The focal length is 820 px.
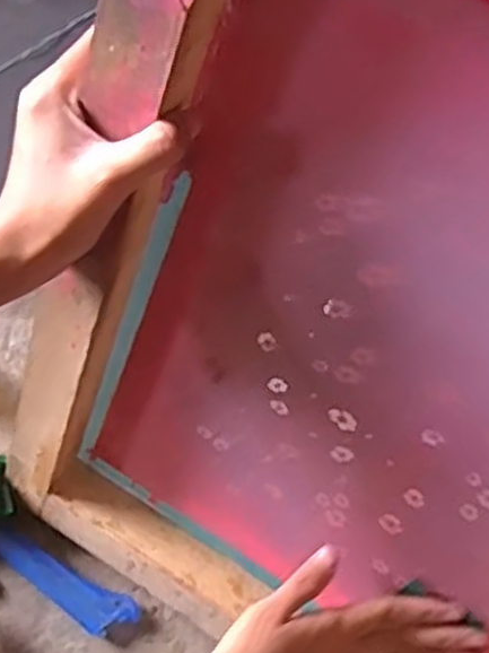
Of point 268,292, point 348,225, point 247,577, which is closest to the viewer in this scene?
point 348,225

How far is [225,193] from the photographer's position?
14.80 inches

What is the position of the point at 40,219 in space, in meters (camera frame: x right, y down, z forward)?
(-0.085, -0.045, 0.335)

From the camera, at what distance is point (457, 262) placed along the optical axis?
0.34 m

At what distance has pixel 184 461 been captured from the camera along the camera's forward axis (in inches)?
20.08

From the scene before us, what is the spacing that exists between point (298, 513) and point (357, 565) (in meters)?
0.05

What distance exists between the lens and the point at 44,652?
1.828 feet

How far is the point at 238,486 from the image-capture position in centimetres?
50.0

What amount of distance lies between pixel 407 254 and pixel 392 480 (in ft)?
0.48

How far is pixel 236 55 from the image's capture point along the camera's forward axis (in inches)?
12.97

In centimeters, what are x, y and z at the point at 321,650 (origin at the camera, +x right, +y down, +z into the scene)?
(4.1, 17.4, 45.3)

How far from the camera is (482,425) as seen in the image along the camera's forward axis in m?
0.39

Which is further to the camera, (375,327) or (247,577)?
(247,577)

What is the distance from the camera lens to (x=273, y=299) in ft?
1.32

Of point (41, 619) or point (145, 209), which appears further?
point (41, 619)

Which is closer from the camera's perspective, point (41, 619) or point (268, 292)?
point (268, 292)

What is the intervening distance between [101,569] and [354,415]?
245 mm

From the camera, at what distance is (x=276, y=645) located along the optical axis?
0.45 meters

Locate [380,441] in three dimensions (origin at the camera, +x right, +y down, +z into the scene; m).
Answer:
(0.069, 0.059, 0.427)

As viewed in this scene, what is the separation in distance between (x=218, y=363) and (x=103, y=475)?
0.527ft

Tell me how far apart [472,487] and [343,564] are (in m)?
0.11

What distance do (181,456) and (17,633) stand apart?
180mm

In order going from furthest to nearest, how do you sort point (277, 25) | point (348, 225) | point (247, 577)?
point (247, 577), point (348, 225), point (277, 25)
